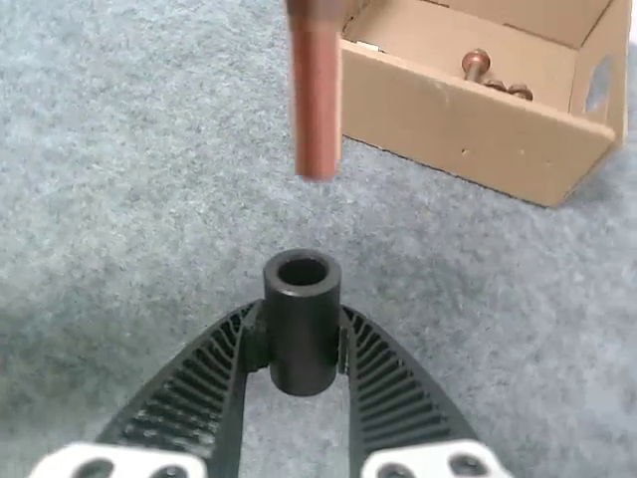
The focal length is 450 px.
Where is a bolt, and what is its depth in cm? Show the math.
Position in the image: (476, 62)
Endpoints: (464, 56), (484, 74)
Size in pixels = √((484 - 464)² + (74 - 56)²) = 27 px
Actual size ≈ 2.1 cm
Depth = focal length · actual size / size in pixels = 450 · 2.1 / 27 = 35.0 cm
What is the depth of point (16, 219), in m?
0.255
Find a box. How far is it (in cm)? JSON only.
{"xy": [410, 104], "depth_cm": 26.8}
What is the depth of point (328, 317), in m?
0.115
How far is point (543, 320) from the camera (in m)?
0.253
